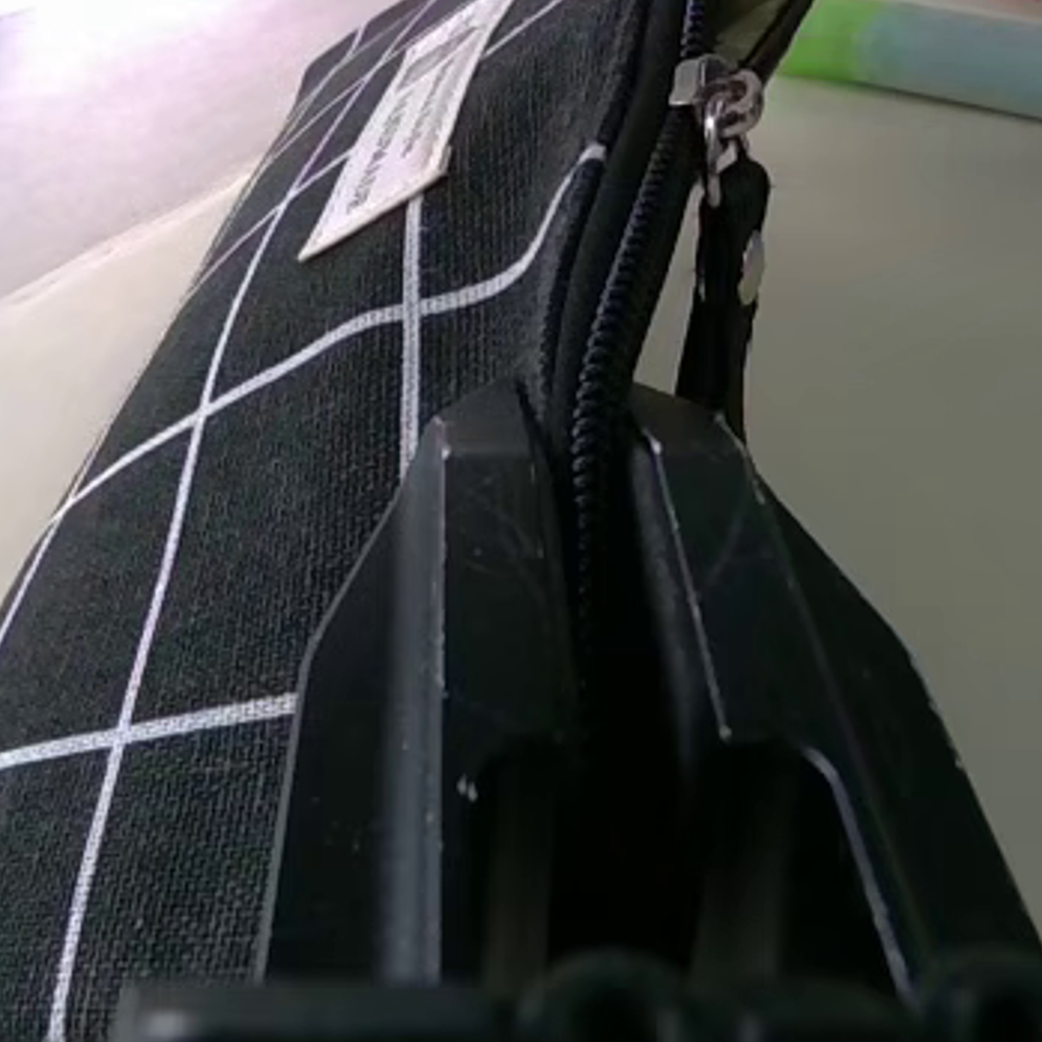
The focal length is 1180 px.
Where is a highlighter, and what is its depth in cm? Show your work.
Position in the image: (1007, 67)
Endpoints: (996, 107), (1011, 22)
Size in pixels = sqrt((1011 - 996)^2 + (107 - 22)^2) = 86 px
True size: about 1.9 cm
Depth = focal length * true size / size in pixels = 1180 * 1.9 / 86 = 26.1 cm
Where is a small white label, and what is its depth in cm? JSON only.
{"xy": [401, 150], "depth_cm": 15.4}
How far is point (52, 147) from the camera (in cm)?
28.9
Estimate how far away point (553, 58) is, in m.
0.135
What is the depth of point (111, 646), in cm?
12.7
